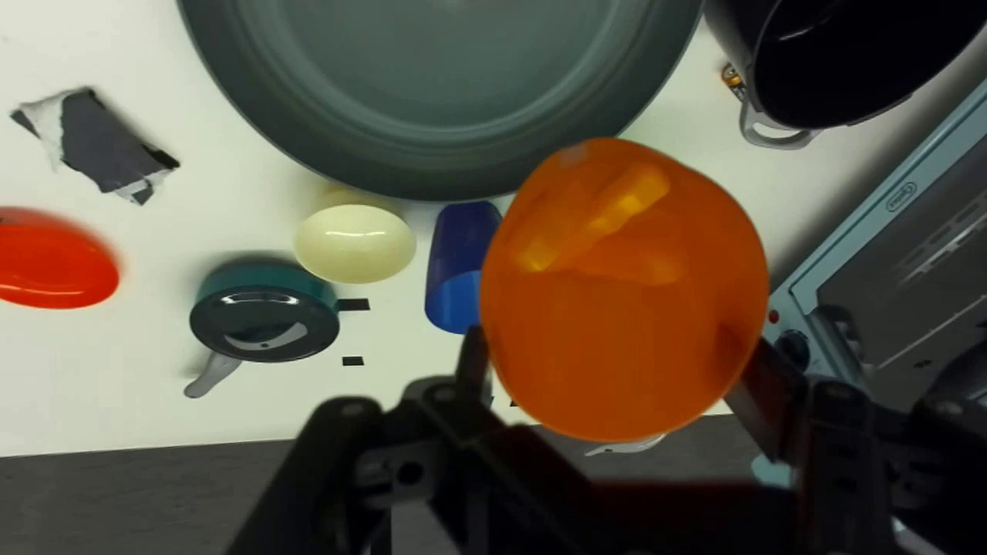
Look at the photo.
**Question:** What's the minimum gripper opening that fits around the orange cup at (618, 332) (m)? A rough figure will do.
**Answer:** 0.07

